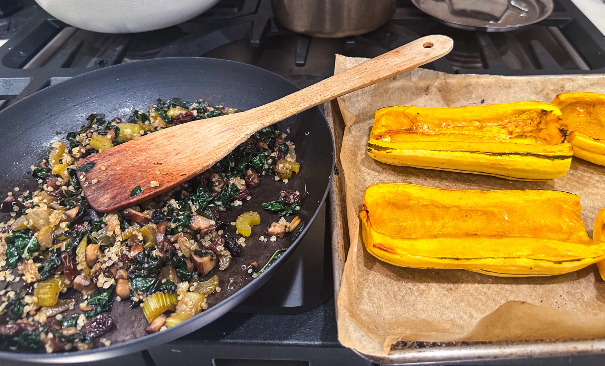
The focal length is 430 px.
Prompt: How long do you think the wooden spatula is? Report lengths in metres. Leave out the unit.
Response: 0.285

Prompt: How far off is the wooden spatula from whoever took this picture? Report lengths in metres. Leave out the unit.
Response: 0.314

